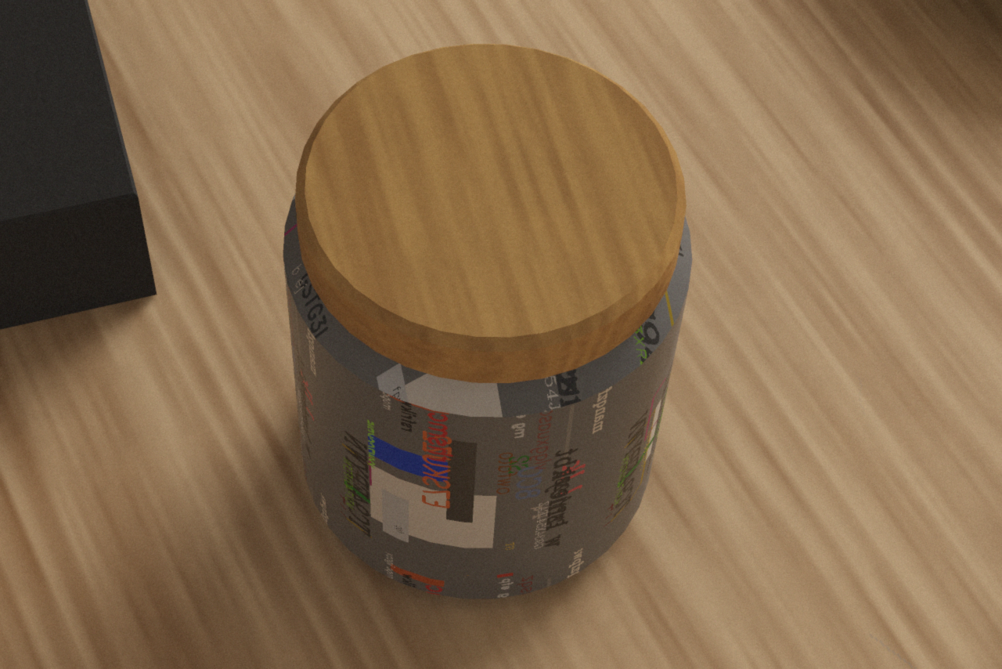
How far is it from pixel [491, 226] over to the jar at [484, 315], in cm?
roughly 2.1 centimetres
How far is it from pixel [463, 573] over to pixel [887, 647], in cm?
roughly 10.1 centimetres
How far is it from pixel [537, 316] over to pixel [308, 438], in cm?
roughly 8.6 centimetres
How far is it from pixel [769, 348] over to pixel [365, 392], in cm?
roughly 14.6 centimetres
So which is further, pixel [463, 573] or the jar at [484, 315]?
pixel [463, 573]
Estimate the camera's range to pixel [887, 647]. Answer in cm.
roughly 44.2 centimetres
